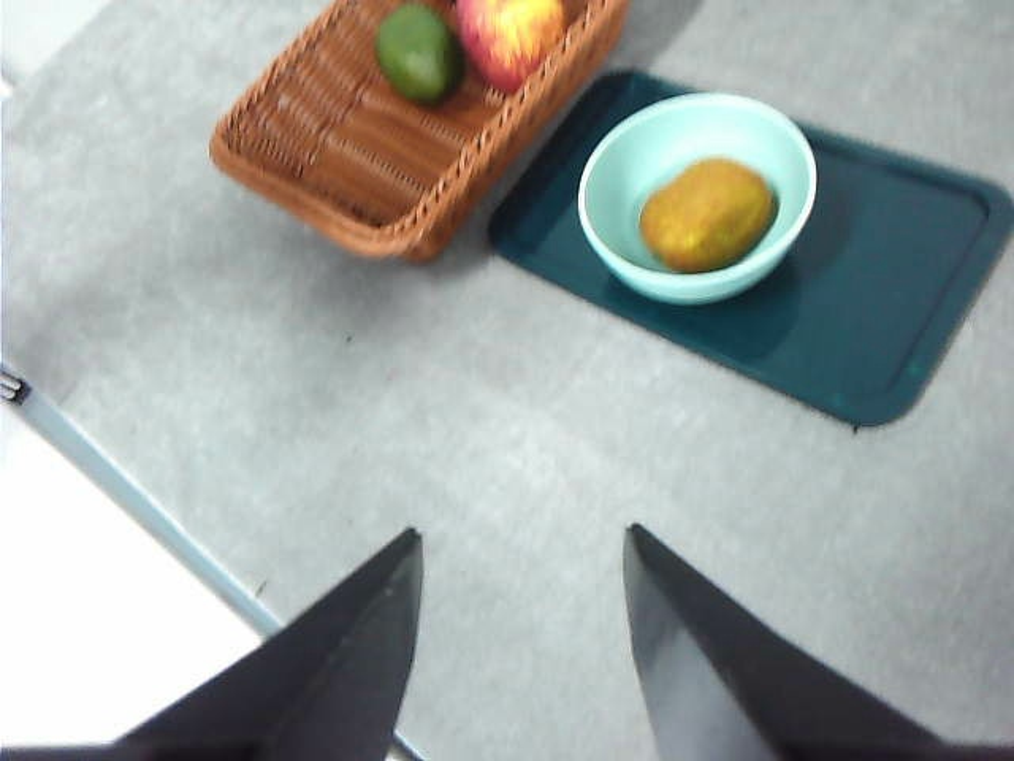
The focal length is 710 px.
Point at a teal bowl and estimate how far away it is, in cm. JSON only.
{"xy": [634, 159], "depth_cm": 41.4}
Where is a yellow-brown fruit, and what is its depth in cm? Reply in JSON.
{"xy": [709, 214], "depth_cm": 37.5}
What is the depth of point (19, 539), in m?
0.457
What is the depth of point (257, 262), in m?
0.508
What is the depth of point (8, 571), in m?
0.450
